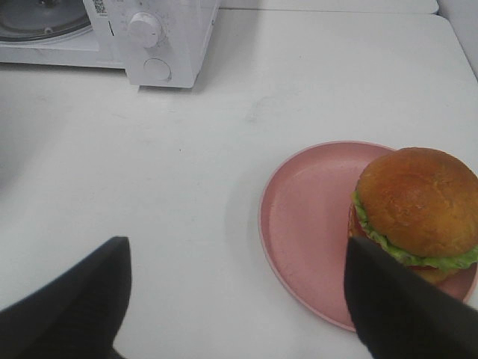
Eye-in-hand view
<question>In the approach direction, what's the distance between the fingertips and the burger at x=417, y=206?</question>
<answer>14.9 cm from the fingertips.</answer>
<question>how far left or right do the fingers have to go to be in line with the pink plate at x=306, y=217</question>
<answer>Close to 7.5 cm right.</answer>
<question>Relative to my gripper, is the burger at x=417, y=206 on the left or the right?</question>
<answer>I'm going with right.</answer>
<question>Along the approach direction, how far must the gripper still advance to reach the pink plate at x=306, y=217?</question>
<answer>Around 23.9 cm forward.</answer>
